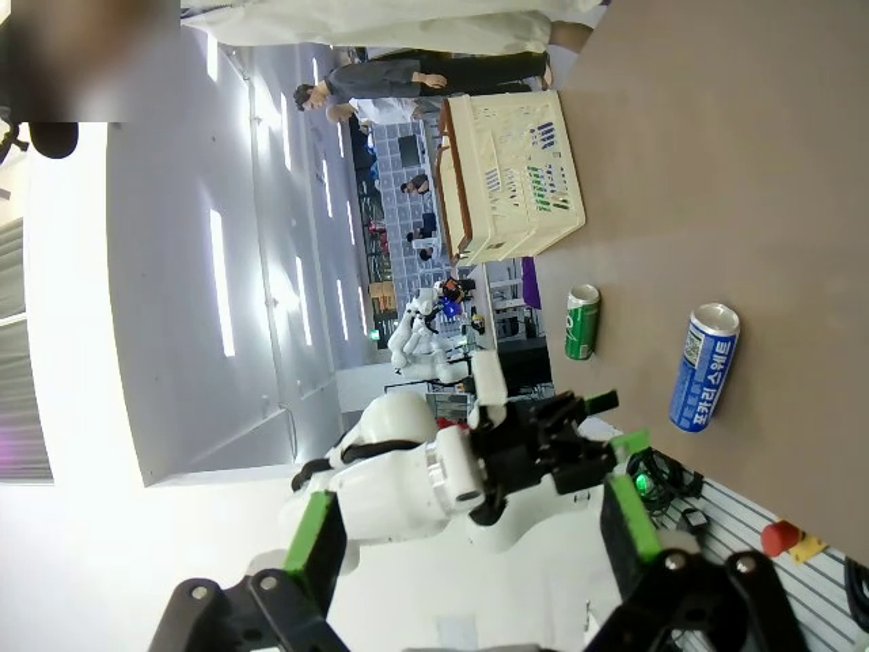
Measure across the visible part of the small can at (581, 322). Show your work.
Real span ≈ 13.0 cm
Opposite edges: (579, 359), (585, 286)
Span in pixels = √((585 - 579)² + (359 - 286)²) = 73 px
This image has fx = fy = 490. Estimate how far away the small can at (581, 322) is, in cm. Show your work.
Distance from the camera = focal length · real span / span in pixels = 490 · 13.0 / 73 = 87.3 cm
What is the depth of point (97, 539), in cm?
179.7
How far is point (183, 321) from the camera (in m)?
2.47
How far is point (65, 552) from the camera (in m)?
1.79
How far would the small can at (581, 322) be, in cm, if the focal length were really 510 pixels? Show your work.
Distance from the camera = focal length · real span / span in pixels = 510 · 13.0 / 73 = 90.8 cm
